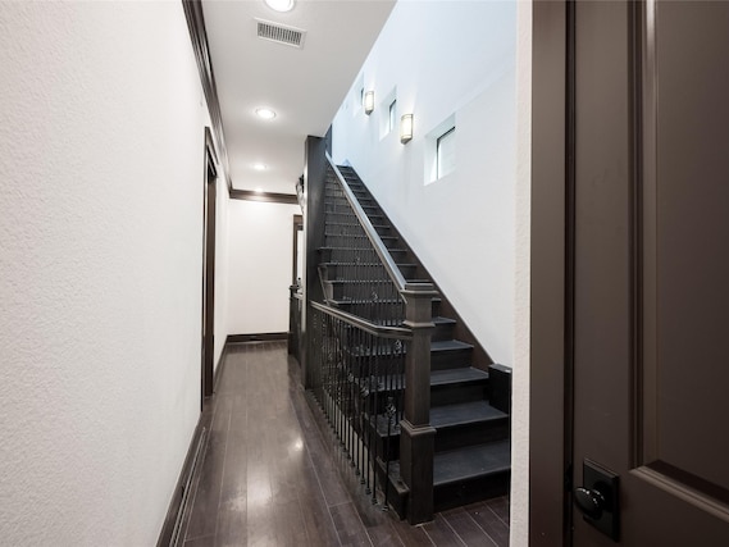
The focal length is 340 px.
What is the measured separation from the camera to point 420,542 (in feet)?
5.36

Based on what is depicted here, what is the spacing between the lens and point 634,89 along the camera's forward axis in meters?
0.57

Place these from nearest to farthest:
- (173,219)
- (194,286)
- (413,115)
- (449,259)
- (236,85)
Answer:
(173,219), (194,286), (236,85), (449,259), (413,115)

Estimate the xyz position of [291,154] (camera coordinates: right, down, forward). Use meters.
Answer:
(-0.92, -1.50, 4.21)

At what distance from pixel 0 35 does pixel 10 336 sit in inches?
18.3

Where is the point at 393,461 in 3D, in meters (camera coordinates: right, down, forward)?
(0.18, 1.15, 2.06)

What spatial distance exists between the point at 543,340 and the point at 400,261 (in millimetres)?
3270

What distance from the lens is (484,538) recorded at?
1.67m

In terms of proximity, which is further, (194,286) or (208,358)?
(208,358)

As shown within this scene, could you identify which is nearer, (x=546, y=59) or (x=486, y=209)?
(x=546, y=59)

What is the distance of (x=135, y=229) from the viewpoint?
1.10 metres

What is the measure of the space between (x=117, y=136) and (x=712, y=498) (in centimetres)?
144

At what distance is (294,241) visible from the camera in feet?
21.0

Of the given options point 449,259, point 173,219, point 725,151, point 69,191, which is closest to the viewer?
point 725,151

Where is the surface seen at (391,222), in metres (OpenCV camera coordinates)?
(0.35, -0.68, 4.43)

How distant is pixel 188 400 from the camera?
7.21ft

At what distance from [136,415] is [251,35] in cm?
222

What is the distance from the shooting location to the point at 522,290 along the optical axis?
794 millimetres

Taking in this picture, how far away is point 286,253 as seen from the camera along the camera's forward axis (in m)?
6.35

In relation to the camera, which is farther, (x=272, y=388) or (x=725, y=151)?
(x=272, y=388)

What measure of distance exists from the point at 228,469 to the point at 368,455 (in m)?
0.94

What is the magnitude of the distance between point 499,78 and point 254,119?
2.23 meters

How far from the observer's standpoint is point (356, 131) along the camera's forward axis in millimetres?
5877
